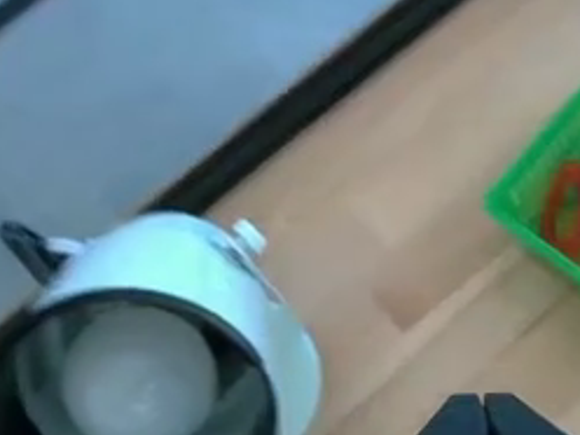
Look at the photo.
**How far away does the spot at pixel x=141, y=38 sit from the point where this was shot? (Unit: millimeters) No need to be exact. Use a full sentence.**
The depth at the spot at pixel x=141, y=38 is 1689 millimeters.

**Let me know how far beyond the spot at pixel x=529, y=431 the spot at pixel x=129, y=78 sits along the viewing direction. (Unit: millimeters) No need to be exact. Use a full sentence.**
The distance from the camera to the spot at pixel x=129, y=78 minus the distance to the spot at pixel x=529, y=431 comes out to 1573 millimeters.

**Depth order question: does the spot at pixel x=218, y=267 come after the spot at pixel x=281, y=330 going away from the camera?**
No.

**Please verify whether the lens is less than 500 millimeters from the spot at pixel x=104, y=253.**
Yes.

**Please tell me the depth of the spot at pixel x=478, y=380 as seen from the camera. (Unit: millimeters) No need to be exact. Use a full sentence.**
Relative to the camera, the spot at pixel x=478, y=380 sits at a depth of 403 millimeters.

